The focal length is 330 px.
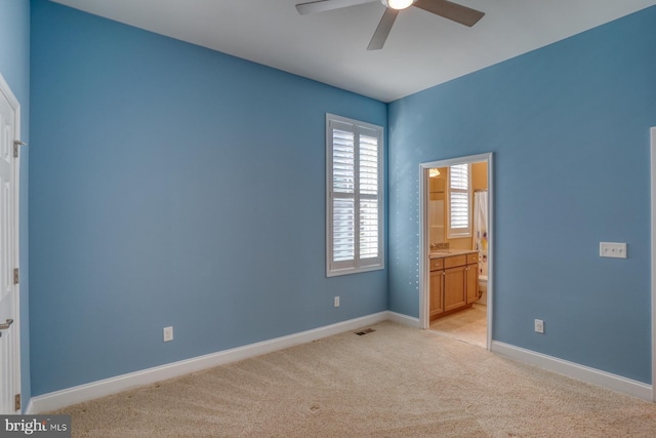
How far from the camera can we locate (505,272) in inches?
137

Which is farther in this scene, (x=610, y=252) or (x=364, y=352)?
(x=364, y=352)

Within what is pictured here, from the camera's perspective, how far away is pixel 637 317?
8.67ft

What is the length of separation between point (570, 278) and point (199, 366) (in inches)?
138

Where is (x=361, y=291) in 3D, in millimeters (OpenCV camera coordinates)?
(443, 967, 4410)

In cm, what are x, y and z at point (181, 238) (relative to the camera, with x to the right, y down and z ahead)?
(-134, 18, 304)

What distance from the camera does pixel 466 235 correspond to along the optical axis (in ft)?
19.1

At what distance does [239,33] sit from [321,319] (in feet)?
10.3

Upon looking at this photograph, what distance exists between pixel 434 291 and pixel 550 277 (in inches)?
63.8

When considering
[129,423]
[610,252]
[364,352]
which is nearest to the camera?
[129,423]

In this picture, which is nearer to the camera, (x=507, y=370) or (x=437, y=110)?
(x=507, y=370)

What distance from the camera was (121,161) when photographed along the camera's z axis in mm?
2750

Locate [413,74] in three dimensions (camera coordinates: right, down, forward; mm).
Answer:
(973, -1644, 3775)

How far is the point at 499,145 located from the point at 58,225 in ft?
13.3

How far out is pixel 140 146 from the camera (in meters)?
2.84

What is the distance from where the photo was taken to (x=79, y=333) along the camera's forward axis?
2.57m

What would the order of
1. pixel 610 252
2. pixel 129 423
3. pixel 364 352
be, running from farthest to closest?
pixel 364 352
pixel 610 252
pixel 129 423

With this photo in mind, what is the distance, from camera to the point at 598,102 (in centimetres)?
284

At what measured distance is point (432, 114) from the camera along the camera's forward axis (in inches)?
163

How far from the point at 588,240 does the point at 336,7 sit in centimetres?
281

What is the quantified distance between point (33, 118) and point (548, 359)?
476 cm

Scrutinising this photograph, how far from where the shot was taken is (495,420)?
2352 millimetres
